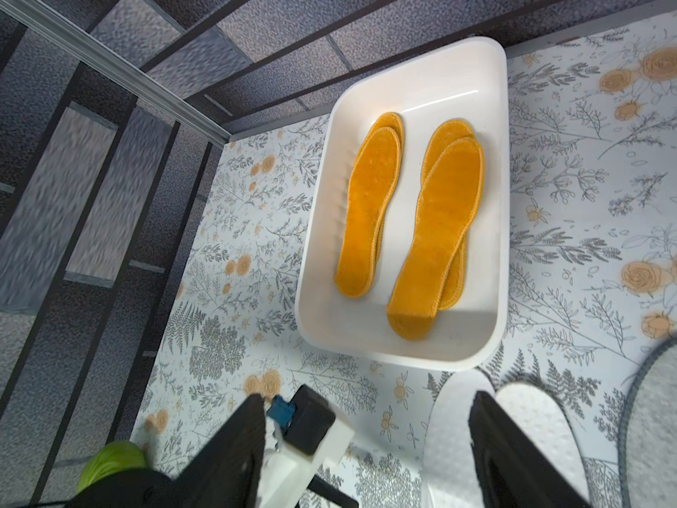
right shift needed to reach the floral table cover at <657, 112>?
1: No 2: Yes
2
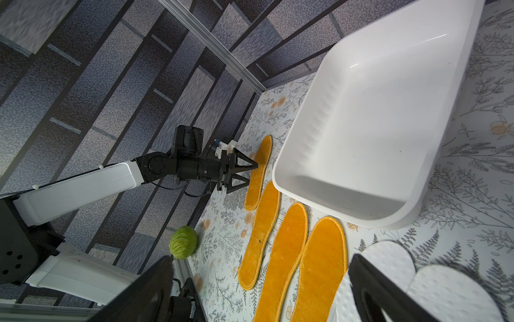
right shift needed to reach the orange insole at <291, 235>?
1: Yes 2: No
1
